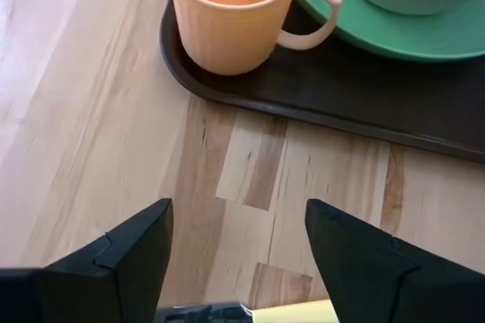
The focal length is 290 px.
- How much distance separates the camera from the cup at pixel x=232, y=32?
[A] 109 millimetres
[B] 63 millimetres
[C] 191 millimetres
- C
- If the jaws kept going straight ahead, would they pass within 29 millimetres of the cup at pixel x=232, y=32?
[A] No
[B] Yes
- A
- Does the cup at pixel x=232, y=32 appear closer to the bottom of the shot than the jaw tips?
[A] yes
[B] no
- B
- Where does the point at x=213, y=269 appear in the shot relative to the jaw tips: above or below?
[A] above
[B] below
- B
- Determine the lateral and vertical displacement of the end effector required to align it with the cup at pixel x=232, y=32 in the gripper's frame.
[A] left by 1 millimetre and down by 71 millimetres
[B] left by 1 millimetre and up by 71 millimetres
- B
